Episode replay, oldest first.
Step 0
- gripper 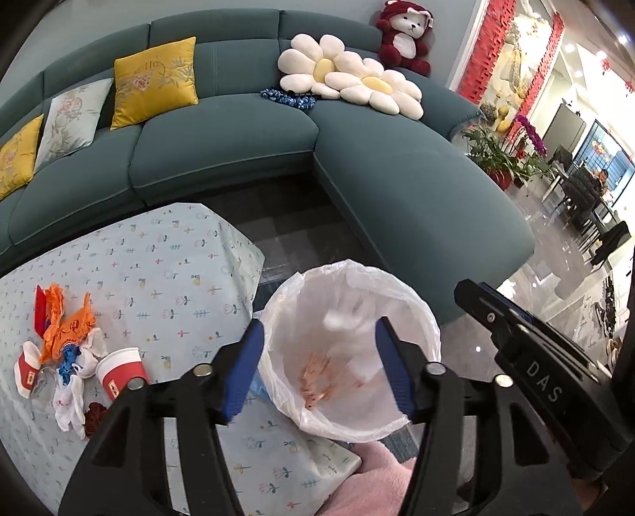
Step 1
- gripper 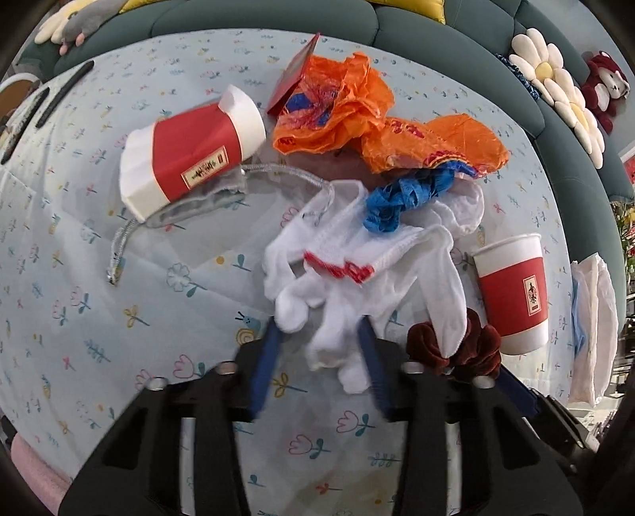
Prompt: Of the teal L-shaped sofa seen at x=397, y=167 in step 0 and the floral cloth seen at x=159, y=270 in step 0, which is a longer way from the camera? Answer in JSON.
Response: {"estimate": "teal L-shaped sofa"}

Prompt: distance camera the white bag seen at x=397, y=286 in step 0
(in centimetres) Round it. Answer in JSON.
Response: {"estimate_cm": 36}

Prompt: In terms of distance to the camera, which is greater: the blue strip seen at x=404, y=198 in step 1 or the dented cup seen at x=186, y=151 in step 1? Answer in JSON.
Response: {"estimate": "blue strip"}

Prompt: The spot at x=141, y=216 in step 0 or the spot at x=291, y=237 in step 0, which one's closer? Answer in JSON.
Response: {"estimate": "spot at x=141, y=216 in step 0"}

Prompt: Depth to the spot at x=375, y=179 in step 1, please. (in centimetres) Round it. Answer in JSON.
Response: {"estimate_cm": 17}

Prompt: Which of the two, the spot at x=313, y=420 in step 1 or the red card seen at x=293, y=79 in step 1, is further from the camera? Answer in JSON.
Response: {"estimate": "red card seen at x=293, y=79 in step 1"}

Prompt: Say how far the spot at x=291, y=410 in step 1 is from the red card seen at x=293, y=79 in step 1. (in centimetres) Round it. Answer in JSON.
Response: {"estimate_cm": 21}

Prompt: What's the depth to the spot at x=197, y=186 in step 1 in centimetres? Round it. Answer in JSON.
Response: {"estimate_cm": 13}

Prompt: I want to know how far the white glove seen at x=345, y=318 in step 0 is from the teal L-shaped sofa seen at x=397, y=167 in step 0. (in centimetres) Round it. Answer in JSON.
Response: {"estimate_cm": 50}

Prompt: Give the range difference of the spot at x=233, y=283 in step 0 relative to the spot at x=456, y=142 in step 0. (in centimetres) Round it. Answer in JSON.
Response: {"estimate_cm": -102}

